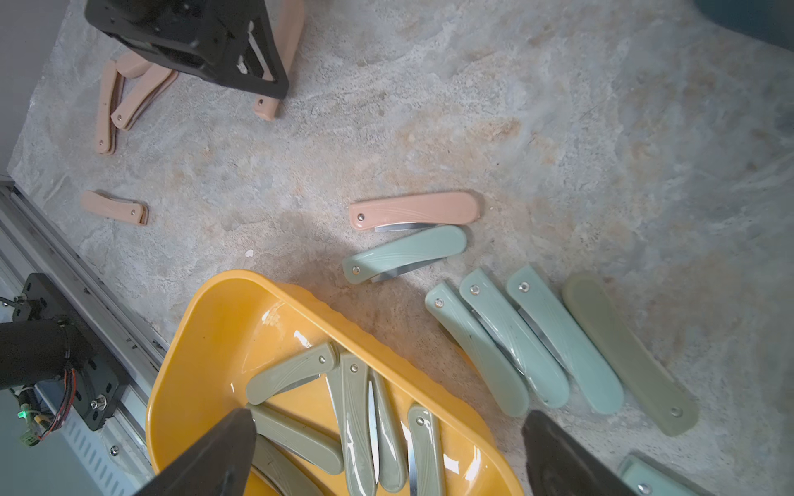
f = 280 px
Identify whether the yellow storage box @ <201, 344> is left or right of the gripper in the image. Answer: The lateral correction needed for the yellow storage box @ <201, 344> is to the left.
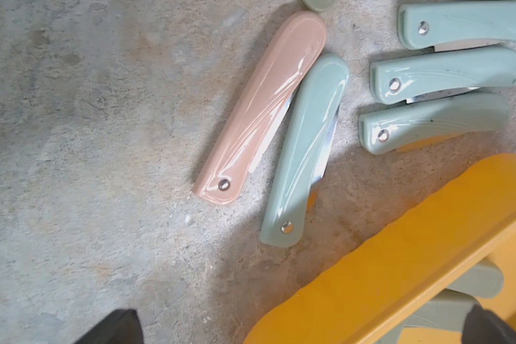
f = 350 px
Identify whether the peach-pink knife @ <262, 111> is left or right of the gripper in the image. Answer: The lateral correction needed for the peach-pink knife @ <262, 111> is to the left.
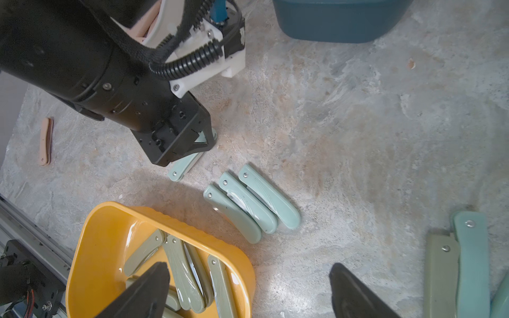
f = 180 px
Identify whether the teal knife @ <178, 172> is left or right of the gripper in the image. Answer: The lateral correction needed for the teal knife @ <178, 172> is to the left.
